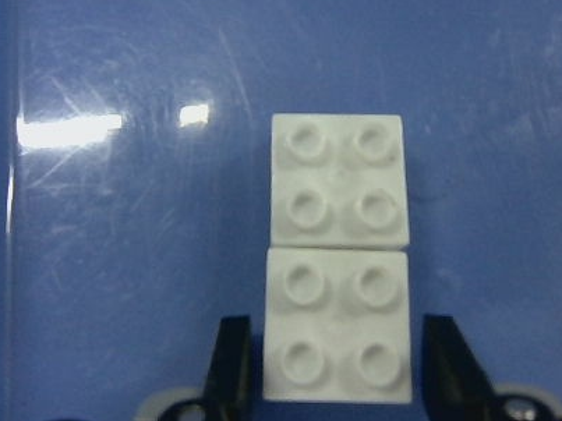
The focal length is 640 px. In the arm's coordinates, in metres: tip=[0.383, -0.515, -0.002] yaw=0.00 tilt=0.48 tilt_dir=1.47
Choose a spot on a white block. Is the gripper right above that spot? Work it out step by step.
White block: at (336, 322)
Spot straight below the gripper: (337, 359)
Offset right in the picture ~ -0.003 m
Offset up in the picture ~ 0.006 m
Picture right, in the arm's axes = (cos(yaw), sin(yaw)) = (cos(0.00), sin(0.00)) = (1.000, 0.000)
Picture up, in the arm's axes = (-sin(yaw), cos(yaw)) = (0.000, 1.000)
Move = offset right * picture right + offset up * picture up = -0.003 * (1.000, 0.000) + 0.006 * (0.000, 1.000) = (-0.003, 0.006) m
Goal = tip + move = (0.383, -0.515) + (-0.003, 0.006) = (0.380, -0.509) m
Length of the move = sqrt((-0.003)**2 + 0.006**2) = 0.007 m
Lined up (within 0.02 m)? 0.007 < 0.02, so yes
